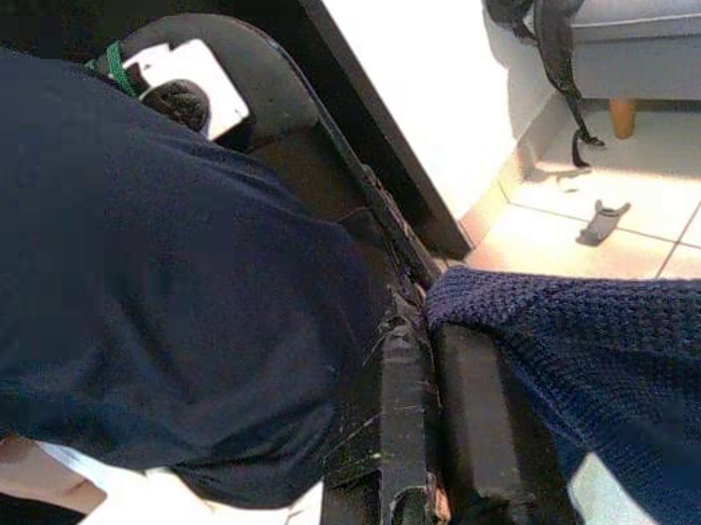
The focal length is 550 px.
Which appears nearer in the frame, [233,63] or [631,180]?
[233,63]

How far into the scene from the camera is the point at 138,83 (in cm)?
53.7

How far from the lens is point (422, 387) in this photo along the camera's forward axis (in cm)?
7.4

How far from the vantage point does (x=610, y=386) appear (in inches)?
3.44

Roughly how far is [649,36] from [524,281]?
0.84 m

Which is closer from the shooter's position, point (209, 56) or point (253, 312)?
point (253, 312)

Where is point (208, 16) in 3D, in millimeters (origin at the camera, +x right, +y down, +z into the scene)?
(-146, -253, 552)

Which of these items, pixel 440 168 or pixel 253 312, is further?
pixel 440 168

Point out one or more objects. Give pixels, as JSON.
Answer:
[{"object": "person", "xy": [107, 265]}]

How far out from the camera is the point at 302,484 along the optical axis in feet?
1.19

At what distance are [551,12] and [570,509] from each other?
0.87 m

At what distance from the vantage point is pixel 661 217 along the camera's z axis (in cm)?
87.5

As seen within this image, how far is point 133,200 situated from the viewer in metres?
0.32

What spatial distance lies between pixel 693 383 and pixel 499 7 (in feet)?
3.00

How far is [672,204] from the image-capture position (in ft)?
2.88

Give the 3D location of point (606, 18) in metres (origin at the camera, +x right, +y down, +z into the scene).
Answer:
(0.367, -0.351, 0.755)

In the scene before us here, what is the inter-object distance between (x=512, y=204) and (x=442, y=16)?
386 millimetres

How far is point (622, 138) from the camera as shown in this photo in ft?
3.26
